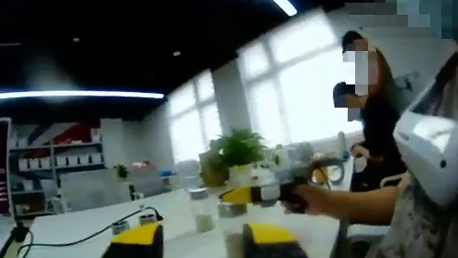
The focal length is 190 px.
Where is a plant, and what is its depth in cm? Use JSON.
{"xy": [241, 147], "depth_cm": 116.1}
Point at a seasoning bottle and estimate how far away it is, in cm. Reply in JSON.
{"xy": [200, 198], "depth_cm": 52.3}
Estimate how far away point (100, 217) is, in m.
0.79
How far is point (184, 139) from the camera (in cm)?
438.0
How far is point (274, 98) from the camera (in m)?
2.69
